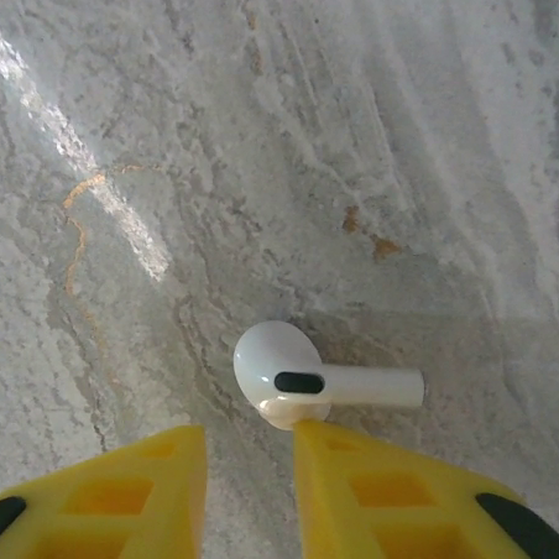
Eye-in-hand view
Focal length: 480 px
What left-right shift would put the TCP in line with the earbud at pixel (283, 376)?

0.2 in right.

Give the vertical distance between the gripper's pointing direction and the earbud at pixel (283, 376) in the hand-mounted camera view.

0.6 in up.

